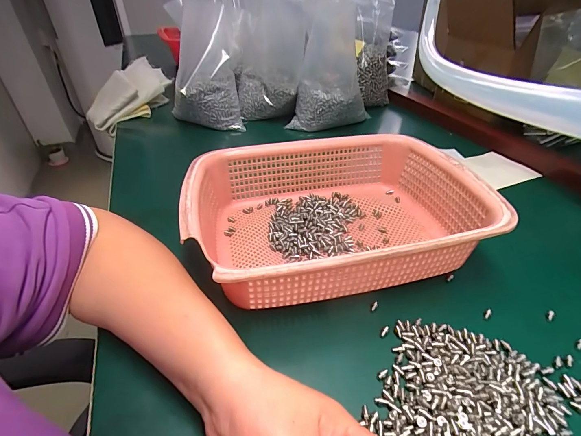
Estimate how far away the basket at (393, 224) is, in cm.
35.2
